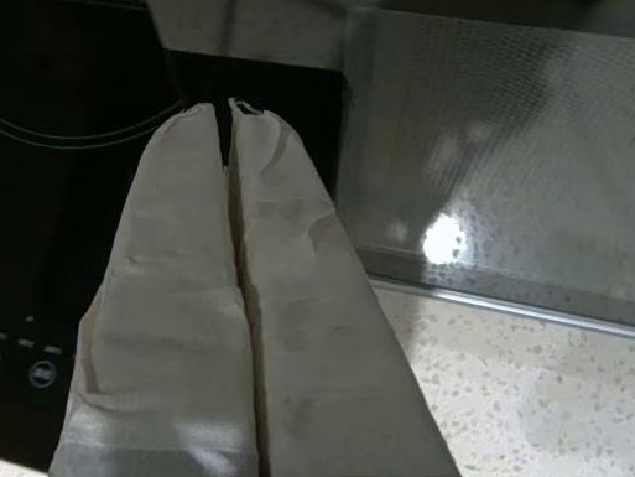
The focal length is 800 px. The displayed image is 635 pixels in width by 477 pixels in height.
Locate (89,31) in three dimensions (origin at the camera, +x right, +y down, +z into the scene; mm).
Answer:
(-124, -114, 419)

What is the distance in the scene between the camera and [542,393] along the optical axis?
1.208ft

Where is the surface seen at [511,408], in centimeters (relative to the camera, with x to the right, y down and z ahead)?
(7.9, 7.1, 36.6)

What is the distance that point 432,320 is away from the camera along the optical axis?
1.234 feet

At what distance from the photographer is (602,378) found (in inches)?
14.58

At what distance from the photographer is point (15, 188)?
0.394 m

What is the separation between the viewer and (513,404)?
14.44 inches

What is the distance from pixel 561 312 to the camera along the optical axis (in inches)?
14.80

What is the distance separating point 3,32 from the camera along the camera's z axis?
1.382 ft

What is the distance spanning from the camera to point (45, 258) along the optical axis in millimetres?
382

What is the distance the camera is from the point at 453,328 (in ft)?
1.230
